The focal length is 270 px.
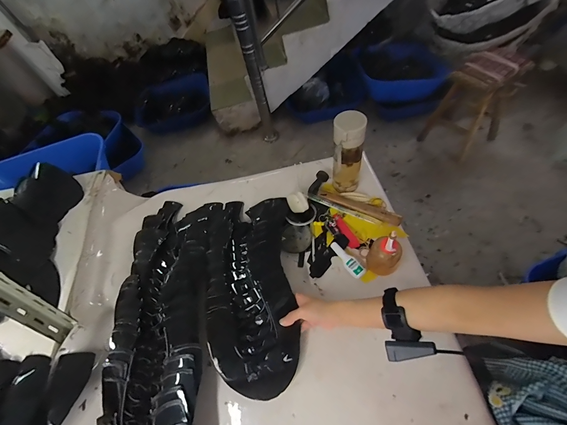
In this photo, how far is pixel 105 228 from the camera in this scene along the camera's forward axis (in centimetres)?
67.2

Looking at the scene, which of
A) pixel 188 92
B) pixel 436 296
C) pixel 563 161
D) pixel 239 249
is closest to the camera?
pixel 436 296

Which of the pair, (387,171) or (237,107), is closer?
(387,171)

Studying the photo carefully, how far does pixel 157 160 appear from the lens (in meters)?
1.749

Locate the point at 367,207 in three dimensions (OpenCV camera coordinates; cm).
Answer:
(20.6, -1.2, 65.4)

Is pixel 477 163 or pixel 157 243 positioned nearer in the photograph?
pixel 157 243

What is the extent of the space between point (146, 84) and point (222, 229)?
200.0 centimetres

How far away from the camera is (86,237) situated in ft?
2.110

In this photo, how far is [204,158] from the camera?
1760 millimetres

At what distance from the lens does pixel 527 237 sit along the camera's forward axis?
1190mm

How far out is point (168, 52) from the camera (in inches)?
79.60

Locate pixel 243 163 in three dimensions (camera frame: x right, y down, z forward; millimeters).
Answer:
(-256, -318, 1708)

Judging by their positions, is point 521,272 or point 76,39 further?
point 76,39

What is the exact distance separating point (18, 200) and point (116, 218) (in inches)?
9.73

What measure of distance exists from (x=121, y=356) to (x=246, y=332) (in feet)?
0.771

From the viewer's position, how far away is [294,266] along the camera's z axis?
621mm

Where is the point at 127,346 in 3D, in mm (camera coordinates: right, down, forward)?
(-293, 251, 499)

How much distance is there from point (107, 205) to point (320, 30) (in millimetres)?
1409

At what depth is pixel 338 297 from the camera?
1.876ft

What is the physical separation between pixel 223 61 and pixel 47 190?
4.758ft

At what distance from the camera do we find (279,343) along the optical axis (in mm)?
507

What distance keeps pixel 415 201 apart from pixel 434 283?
1.360 ft

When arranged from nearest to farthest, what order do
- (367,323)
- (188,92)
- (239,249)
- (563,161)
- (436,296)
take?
(436,296)
(367,323)
(239,249)
(563,161)
(188,92)
